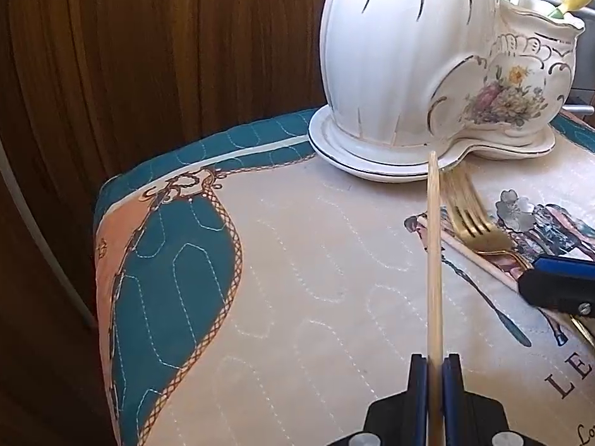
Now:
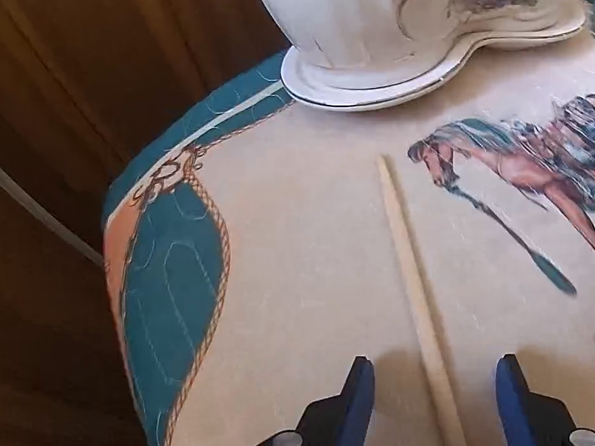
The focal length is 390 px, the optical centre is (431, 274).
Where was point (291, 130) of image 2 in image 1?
[306, 179]
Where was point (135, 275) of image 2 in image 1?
[138, 262]
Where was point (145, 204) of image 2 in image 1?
[158, 204]
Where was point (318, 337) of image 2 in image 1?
[320, 349]
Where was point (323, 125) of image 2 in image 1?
[335, 183]
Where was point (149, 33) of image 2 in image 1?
[171, 52]
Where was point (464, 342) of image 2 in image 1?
hidden
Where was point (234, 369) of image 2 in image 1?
[235, 365]
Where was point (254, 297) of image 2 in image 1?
[263, 308]
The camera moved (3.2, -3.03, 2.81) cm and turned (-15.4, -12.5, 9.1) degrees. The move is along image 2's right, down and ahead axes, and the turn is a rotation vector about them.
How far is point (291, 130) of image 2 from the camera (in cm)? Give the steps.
Same point in image 1: (306, 179)
Lens distortion: too large to triangulate
Estimated depth ≈ 18.0 cm
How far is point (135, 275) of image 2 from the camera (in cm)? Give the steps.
Same point in image 1: (138, 262)
Lens distortion: too large to triangulate
Estimated depth ≈ 15.0 cm
